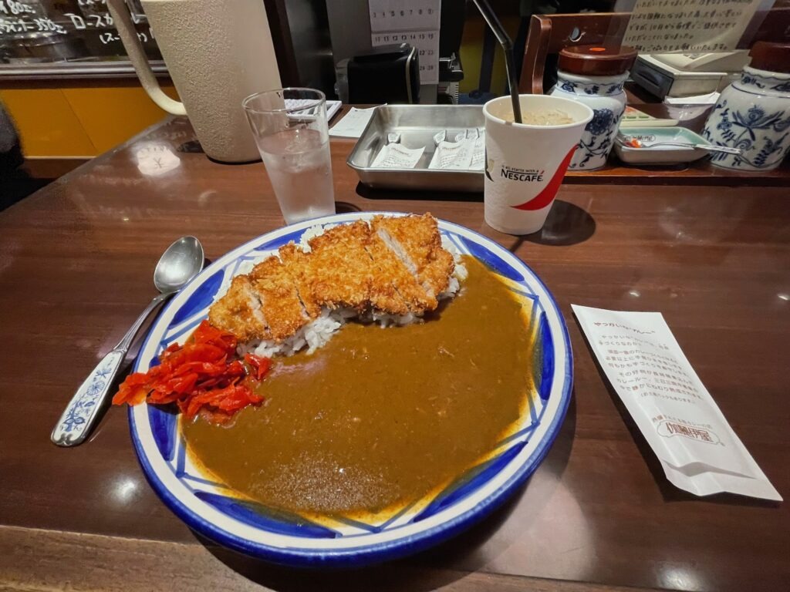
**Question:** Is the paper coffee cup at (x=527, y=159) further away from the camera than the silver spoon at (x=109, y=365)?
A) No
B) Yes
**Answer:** B

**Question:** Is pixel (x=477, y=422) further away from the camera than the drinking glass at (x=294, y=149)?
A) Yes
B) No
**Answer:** B

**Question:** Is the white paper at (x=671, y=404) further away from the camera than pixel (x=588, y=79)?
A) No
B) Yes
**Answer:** A

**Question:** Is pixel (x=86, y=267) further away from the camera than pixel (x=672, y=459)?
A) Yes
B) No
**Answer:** A

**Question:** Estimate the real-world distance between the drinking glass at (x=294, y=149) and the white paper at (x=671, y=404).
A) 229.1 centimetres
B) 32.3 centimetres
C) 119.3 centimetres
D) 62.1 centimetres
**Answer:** B

